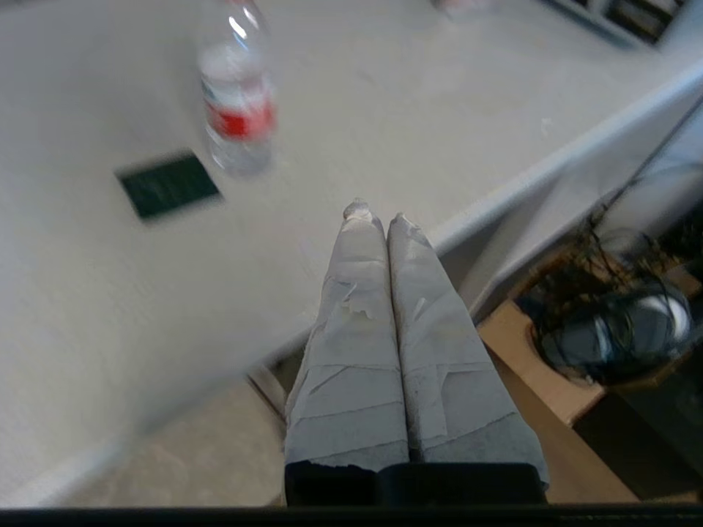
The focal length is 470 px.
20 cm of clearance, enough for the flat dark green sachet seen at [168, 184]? yes
